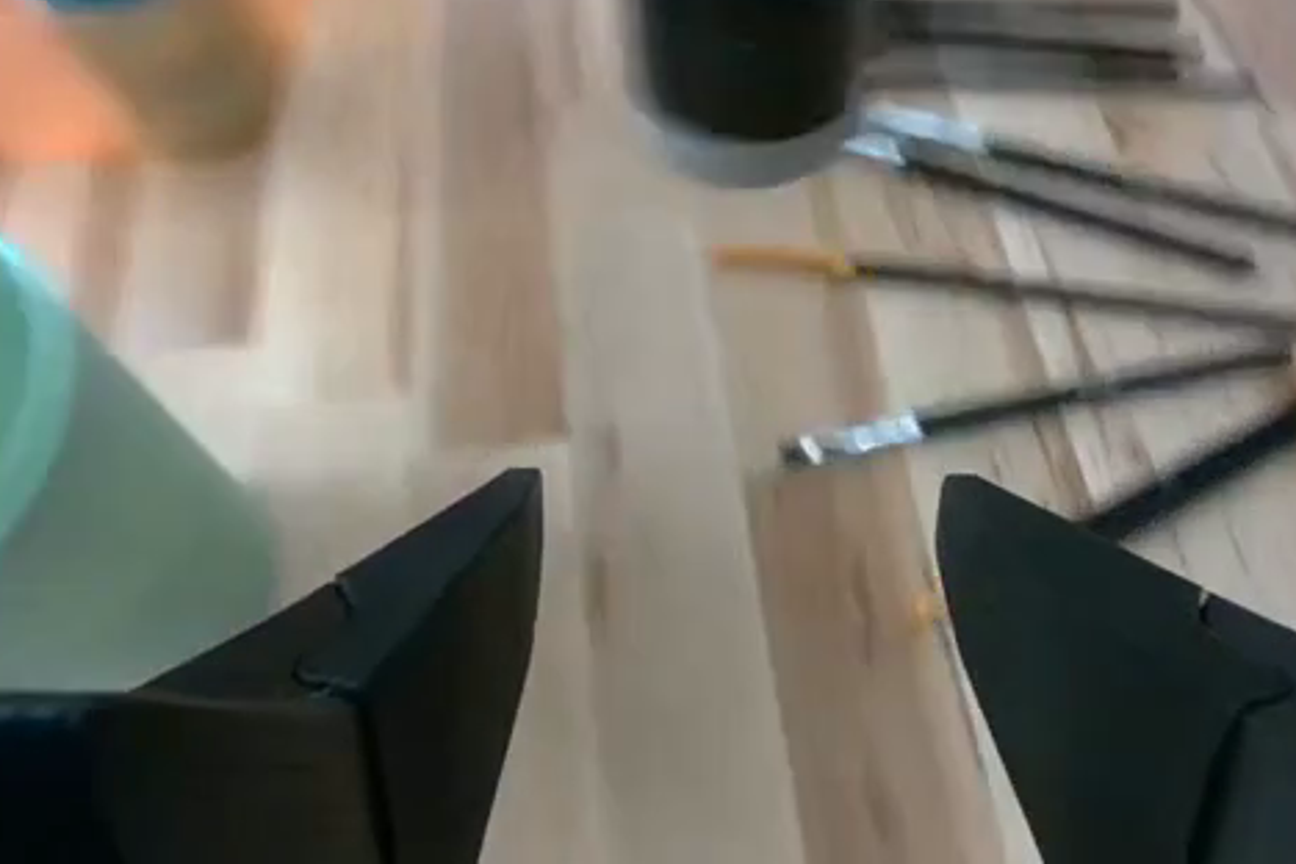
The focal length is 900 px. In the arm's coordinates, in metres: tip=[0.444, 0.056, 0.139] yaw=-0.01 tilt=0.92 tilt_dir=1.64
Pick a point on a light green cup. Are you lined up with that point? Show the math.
Light green cup: at (31, 544)
Spot straight below the gripper: (774, 727)
Gap right in the image ≈ -0.113 m
Gap up in the image ≈ 0.010 m
Image right, in the arm's axes = (cos(yaw), sin(yaw)) = (cos(-0.01), sin(-0.01)) = (1.000, -0.010)
Image up, in the arm's axes = (-sin(yaw), cos(yaw)) = (0.010, 1.000)
Move = gap right × image right + gap up × image up = -0.113 × (1.000, -0.010) + 0.010 × (0.010, 1.000) = (-0.113, 0.011) m
Target = tip + move = (0.444, 0.056) + (-0.113, 0.011) = (0.331, 0.067) m
Distance to move = √((-0.113)² + 0.011²) = 0.114 m
Lined up (within 0.02 m)? 0.114 ≥ 0.02, so no
